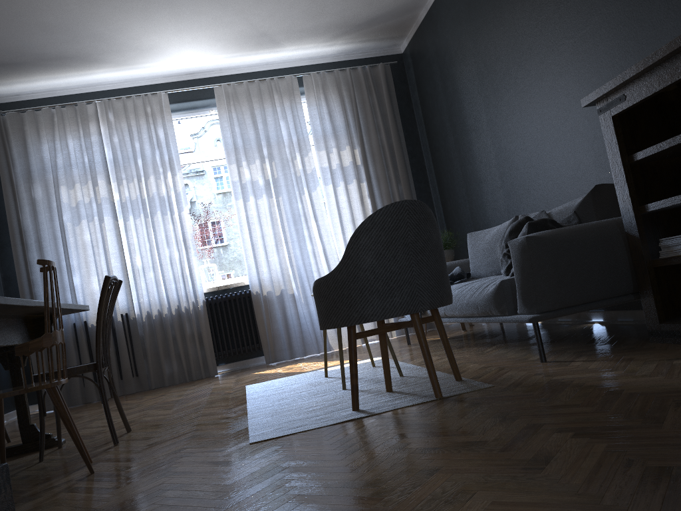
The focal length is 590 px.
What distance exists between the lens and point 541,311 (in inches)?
107

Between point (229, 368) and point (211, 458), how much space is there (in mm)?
3695

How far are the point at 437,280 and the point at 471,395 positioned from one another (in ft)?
1.60

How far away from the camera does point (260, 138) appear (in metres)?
5.80

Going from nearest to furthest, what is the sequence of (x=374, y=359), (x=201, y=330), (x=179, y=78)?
(x=374, y=359), (x=201, y=330), (x=179, y=78)

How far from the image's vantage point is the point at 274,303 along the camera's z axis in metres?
5.70

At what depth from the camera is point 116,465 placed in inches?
91.6

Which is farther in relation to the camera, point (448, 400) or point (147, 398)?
point (147, 398)

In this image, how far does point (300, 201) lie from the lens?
19.1 ft

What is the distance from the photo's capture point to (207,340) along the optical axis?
18.2 ft

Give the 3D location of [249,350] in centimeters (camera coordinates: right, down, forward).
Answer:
(-88, 83, 570)

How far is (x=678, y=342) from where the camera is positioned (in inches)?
98.9

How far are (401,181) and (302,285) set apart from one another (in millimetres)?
1466

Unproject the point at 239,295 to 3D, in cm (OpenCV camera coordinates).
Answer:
(-98, 30, 572)

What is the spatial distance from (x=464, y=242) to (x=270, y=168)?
6.62ft

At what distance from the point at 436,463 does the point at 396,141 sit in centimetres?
484

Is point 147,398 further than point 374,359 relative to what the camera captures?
Yes

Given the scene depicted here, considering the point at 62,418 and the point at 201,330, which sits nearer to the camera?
the point at 62,418

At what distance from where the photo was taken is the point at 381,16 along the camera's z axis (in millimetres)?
5529

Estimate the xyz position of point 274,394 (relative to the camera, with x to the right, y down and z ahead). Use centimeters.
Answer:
(-39, 76, 345)

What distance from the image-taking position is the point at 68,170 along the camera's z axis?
5.50 meters

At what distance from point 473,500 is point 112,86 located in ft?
18.7

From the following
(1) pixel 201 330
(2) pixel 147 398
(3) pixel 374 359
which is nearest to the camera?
(3) pixel 374 359
